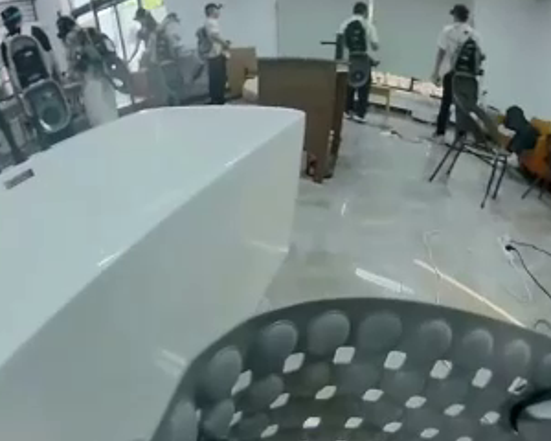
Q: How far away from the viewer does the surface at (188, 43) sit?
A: Roughly 4.114 meters.
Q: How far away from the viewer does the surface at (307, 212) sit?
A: Roughly 1.622 meters.
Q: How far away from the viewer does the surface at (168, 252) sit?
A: Roughly 0.364 meters.
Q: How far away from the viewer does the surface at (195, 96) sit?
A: Roughly 4.570 meters.
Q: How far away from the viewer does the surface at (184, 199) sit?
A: Roughly 0.393 meters.
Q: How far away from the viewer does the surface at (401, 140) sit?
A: Roughly 3.420 meters.
